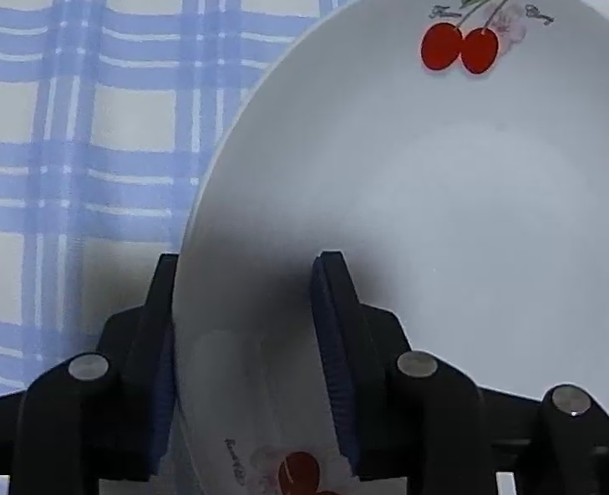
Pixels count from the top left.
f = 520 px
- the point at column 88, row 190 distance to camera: 14.7 centimetres
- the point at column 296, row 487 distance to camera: 11.5 centimetres
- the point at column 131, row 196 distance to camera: 15.1 centimetres
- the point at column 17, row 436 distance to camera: 6.4 centimetres
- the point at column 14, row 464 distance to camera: 6.0 centimetres
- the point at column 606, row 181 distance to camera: 16.6 centimetres
